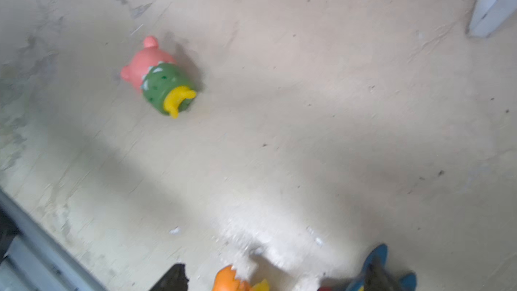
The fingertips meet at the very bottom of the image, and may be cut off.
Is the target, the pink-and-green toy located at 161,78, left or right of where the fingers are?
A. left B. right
A.
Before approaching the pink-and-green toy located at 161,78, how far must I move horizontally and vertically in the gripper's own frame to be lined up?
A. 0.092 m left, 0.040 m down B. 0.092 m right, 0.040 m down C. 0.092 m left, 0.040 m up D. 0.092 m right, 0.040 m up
C.
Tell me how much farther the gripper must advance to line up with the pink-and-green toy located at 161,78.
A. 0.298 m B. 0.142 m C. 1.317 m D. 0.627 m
B.
